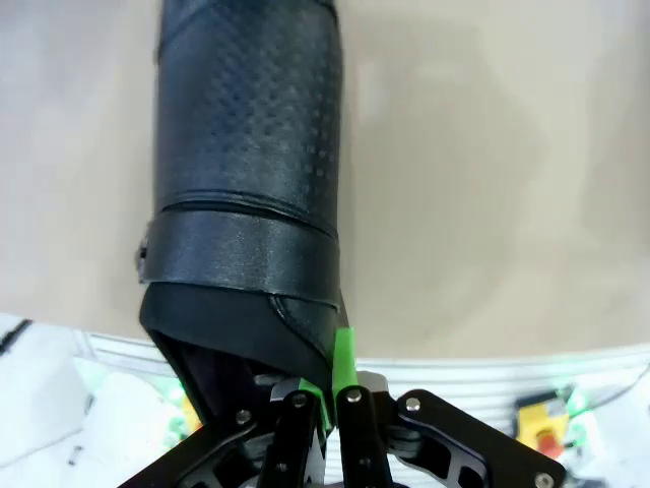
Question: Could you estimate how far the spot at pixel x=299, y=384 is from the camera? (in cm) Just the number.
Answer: 10.9

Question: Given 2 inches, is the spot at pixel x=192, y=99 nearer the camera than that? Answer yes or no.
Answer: No.

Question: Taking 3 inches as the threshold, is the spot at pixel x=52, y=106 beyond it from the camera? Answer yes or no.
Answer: Yes.

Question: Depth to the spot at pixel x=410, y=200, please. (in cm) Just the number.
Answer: 21.4

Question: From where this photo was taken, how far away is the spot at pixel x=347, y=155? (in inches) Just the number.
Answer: 8.1

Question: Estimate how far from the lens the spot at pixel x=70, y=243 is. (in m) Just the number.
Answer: 0.252

